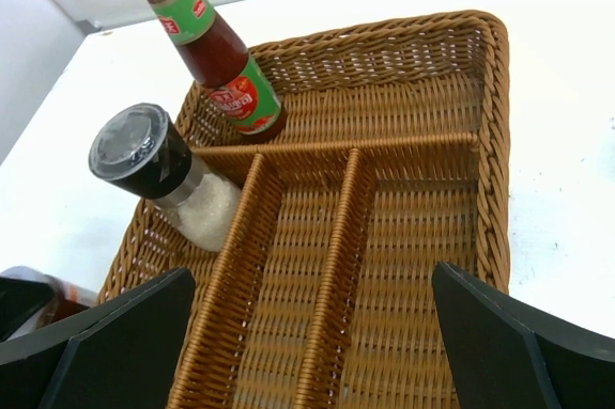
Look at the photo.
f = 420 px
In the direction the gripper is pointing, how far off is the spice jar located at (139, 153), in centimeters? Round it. 13 centimeters
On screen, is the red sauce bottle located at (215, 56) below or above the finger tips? above
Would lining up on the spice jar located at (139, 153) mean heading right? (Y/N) N
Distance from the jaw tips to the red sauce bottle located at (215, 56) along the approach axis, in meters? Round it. 0.23 meters
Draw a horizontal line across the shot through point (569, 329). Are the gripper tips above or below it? above
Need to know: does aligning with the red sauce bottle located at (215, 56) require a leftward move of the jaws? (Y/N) Y
